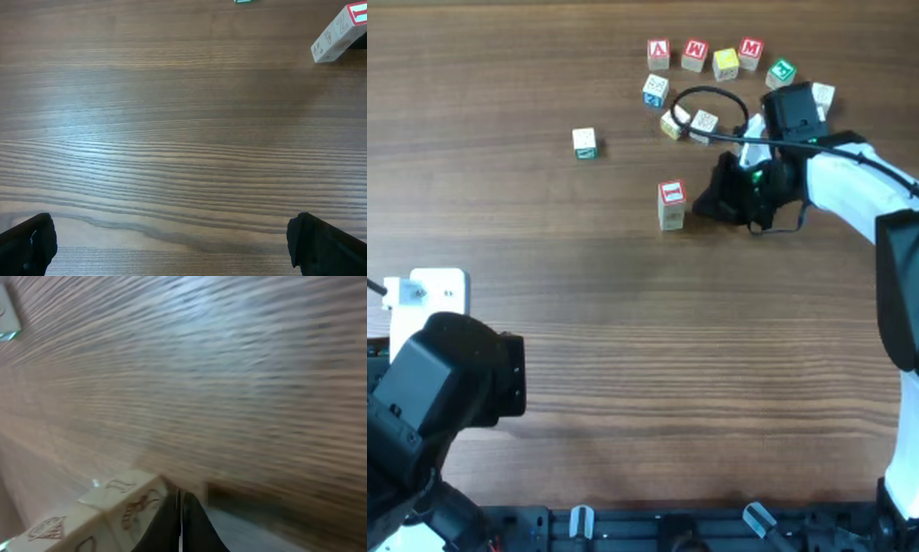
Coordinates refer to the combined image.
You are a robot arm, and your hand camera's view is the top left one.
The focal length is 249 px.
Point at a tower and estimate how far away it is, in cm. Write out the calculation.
Location: (343, 33)
Endpoints: (333, 20), (352, 42)
Span in pixels = √((352 - 333)² + (42 - 20)²) = 29 px
Physical span ≈ 3.9 cm
Distance = focal length · physical span / span in pixels = 249 · 3.9 / 29 = 33.5 cm
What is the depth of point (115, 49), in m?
0.410
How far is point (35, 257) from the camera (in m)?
0.084
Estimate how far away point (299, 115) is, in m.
0.364
